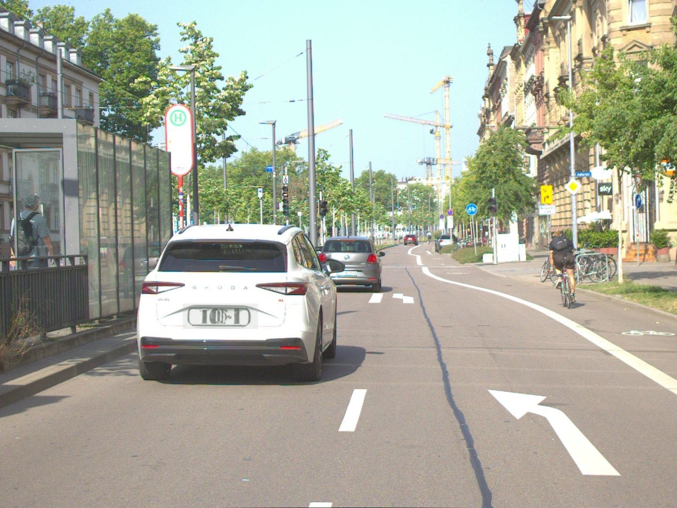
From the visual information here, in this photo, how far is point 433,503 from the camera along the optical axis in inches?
324

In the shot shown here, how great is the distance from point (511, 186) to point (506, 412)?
214 feet

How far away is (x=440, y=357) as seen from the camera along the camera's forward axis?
58.6 feet

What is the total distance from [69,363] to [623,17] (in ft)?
169

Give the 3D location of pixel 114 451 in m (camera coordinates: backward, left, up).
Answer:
(-10.04, 1.55, -1.36)

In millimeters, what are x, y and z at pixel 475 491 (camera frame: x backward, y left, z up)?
(-8548, -809, -1390)

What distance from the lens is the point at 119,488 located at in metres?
8.74

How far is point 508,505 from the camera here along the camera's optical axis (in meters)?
8.22

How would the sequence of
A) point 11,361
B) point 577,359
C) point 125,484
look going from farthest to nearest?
point 577,359, point 11,361, point 125,484

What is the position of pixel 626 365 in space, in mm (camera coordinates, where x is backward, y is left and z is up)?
(-17190, -3407, -1313)

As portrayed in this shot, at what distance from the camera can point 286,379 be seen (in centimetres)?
1314

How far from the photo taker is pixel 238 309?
13.2m

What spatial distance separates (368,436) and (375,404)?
1.92 m

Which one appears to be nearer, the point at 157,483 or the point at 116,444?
the point at 157,483

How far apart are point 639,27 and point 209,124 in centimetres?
3595

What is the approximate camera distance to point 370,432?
1115 centimetres

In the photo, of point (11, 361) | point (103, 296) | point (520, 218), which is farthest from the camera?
point (520, 218)

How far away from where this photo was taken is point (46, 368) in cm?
1489

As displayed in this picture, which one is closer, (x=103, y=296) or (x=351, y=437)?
(x=351, y=437)

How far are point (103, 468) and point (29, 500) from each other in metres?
1.05

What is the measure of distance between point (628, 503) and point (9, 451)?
432 centimetres

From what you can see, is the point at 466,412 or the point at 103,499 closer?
the point at 103,499

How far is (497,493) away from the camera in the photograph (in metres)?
8.42
